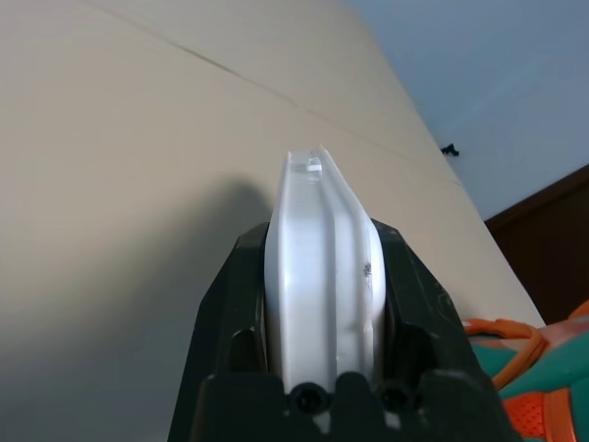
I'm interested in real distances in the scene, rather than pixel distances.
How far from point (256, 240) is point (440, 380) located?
0.193 feet

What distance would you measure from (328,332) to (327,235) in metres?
0.02

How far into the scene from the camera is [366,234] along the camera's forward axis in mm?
86

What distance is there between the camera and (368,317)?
0.268 ft

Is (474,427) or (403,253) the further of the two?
(403,253)

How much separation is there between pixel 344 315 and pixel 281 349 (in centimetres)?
1.5

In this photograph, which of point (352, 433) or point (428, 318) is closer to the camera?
point (352, 433)

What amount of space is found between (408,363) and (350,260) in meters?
0.02

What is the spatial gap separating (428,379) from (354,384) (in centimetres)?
1.2

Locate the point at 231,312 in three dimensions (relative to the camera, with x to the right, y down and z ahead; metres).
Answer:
(-0.013, 0.019, 0.081)

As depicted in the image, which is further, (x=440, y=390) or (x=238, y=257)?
(x=238, y=257)

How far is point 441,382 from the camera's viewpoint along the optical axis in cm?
6.2

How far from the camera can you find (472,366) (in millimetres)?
66

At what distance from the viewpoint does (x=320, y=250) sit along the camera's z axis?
0.08m

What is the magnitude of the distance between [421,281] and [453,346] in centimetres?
1.9

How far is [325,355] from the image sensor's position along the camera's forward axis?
0.08 metres

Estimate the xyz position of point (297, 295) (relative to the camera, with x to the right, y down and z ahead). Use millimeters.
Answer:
(1, 16, 83)

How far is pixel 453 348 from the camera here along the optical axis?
0.07 metres

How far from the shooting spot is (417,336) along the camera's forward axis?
2.97 inches

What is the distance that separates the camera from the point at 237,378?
0.07 m

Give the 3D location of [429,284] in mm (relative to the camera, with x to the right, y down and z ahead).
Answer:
(31, 14, 88)
